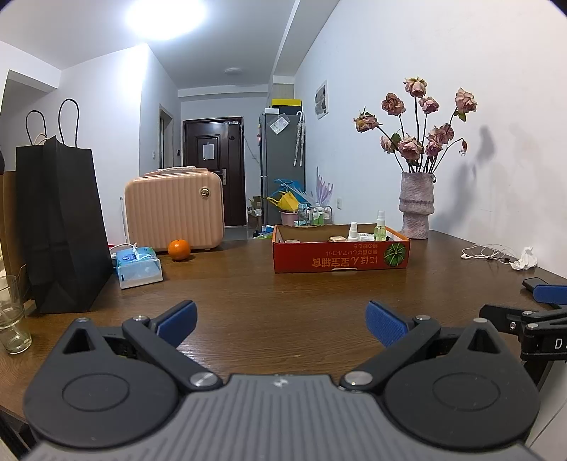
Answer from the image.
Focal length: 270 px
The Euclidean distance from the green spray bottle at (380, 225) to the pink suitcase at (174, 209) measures 0.577 m.
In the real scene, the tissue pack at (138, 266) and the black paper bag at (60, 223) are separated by 0.204 m, point to point.
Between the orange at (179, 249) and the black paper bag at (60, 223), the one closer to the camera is the black paper bag.
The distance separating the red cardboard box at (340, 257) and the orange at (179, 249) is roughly 0.422 m.
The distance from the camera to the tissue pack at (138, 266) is 0.512 m.
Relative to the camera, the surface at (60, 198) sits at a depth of 0.342 m.
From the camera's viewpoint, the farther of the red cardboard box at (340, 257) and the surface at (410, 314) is the red cardboard box at (340, 257).
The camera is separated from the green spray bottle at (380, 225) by 0.648 m.
